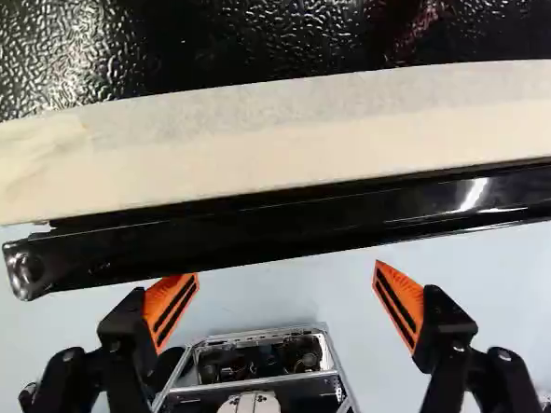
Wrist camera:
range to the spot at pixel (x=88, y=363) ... 10.2 centimeters
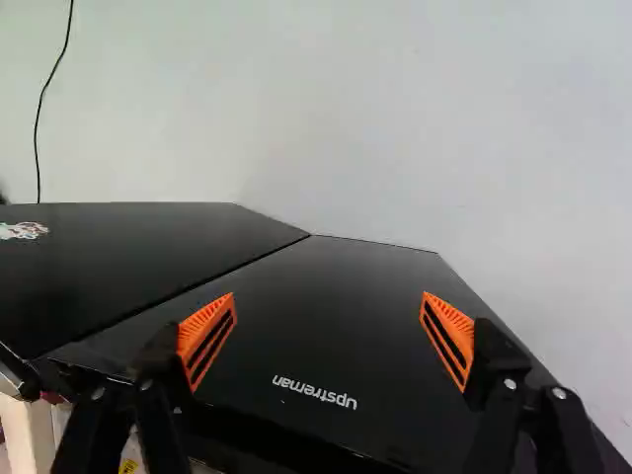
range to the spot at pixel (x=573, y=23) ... 62.3 centimeters
